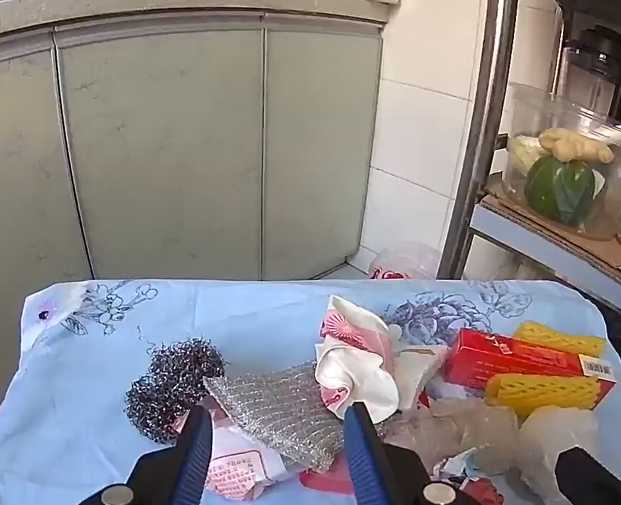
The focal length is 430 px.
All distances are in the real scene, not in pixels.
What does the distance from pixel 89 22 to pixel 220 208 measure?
45.2 cm

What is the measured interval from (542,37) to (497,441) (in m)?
0.83

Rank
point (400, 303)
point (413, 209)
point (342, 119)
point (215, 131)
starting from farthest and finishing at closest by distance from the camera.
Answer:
point (413, 209) > point (342, 119) > point (215, 131) > point (400, 303)

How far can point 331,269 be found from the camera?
4.014 feet

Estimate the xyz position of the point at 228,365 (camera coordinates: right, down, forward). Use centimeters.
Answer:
(-5.8, 7.9, 29.2)

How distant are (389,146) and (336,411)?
3.217ft

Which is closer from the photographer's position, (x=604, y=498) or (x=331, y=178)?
(x=604, y=498)

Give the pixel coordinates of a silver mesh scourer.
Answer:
(284,414)

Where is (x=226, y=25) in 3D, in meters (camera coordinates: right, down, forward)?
(-0.141, -0.411, 0.679)

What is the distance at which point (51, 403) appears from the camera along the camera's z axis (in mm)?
239

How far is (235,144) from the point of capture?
0.81 metres

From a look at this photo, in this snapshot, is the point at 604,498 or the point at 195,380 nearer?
the point at 604,498

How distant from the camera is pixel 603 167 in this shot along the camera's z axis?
1.463ft

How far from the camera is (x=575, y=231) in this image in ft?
1.52

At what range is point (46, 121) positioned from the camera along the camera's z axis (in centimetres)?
52.7

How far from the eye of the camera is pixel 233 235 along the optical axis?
90.3cm

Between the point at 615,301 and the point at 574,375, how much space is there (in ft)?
0.83

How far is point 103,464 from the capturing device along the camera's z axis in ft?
0.69

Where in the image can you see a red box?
[519,363]
